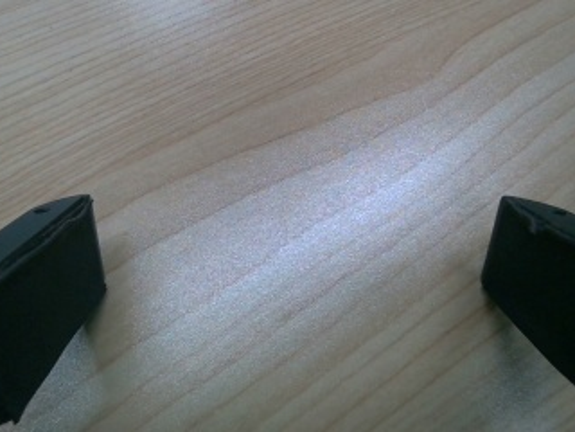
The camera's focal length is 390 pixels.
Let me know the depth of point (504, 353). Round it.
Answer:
About 0.09 meters
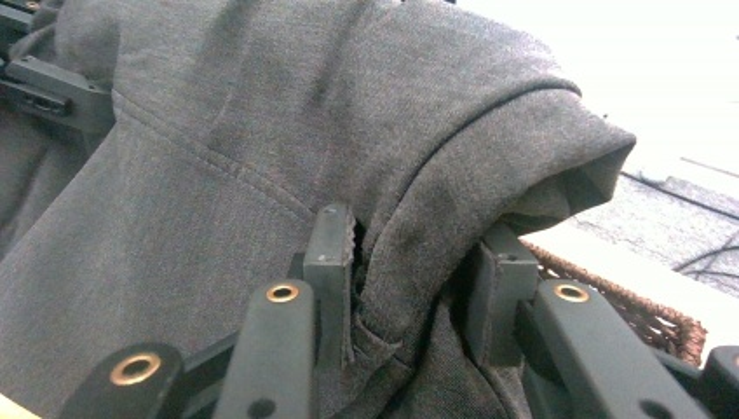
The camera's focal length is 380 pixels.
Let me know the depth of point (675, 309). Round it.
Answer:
About 0.23 meters
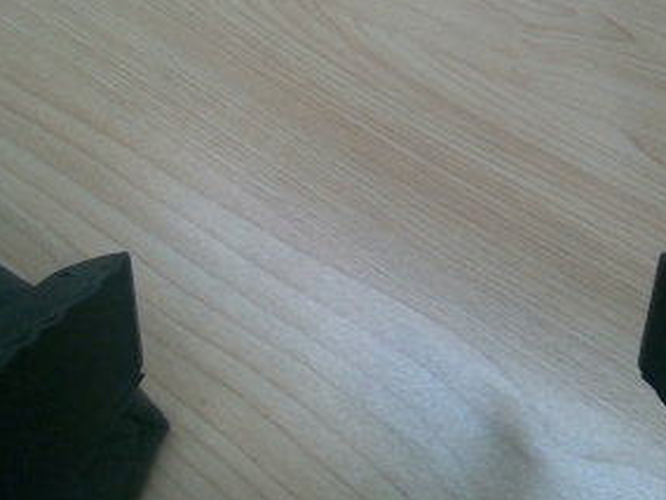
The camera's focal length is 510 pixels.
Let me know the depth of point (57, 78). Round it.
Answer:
About 0.21 meters
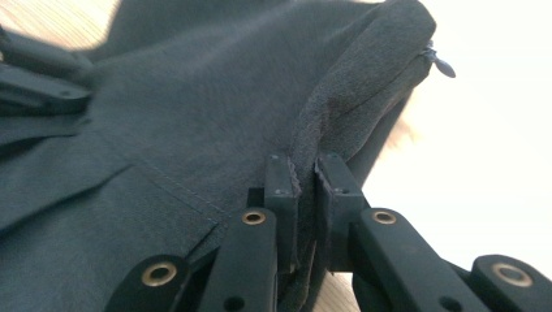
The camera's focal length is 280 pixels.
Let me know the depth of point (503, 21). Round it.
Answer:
About 0.16 meters
